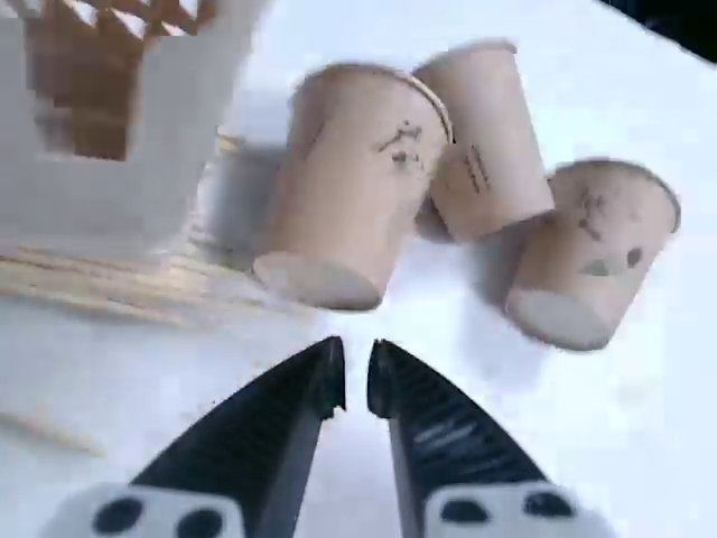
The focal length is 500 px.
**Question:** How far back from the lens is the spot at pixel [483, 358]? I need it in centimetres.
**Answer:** 26.1 centimetres

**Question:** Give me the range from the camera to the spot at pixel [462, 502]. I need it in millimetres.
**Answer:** 76 millimetres

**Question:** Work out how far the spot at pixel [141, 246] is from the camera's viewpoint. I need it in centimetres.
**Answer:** 19.1 centimetres

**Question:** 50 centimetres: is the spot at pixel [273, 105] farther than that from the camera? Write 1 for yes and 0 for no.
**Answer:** 0

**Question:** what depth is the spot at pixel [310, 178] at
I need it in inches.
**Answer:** 7.4 inches

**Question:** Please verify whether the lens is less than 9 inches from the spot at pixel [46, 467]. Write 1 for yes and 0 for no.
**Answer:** 1

